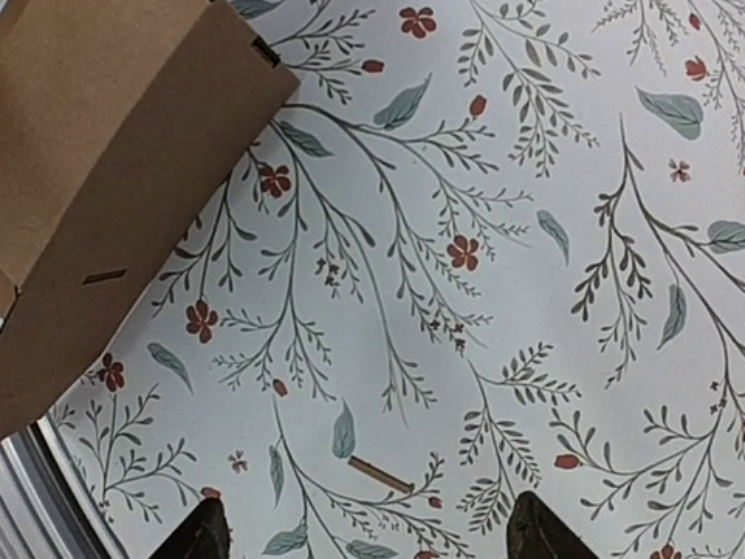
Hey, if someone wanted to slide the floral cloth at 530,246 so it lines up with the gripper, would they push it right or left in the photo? left
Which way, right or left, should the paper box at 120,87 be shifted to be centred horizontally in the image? right
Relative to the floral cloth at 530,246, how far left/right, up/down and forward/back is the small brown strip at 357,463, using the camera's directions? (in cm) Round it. left by 7, down by 10, forward by 1
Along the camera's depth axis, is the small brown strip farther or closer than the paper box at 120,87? farther
